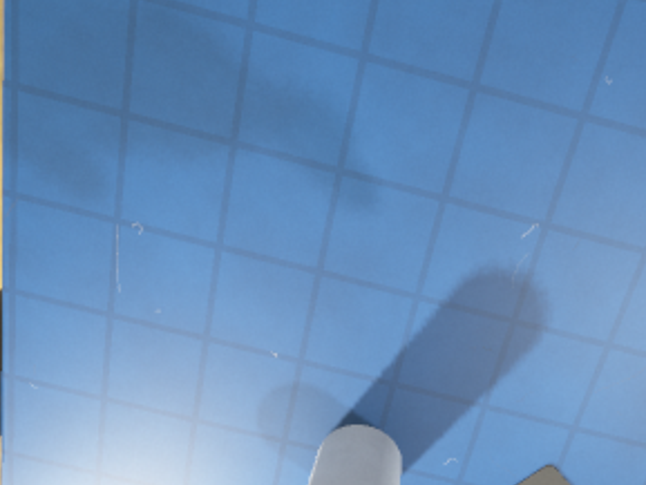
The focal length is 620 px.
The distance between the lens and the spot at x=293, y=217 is 0.26 metres.
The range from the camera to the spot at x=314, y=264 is 0.26 metres.
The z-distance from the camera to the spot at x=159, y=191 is 0.27 metres.
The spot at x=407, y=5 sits 0.24 metres from the camera.
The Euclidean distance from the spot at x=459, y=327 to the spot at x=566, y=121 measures 0.09 metres.
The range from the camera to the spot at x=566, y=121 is 0.23 metres.
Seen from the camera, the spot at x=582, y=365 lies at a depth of 0.25 metres.
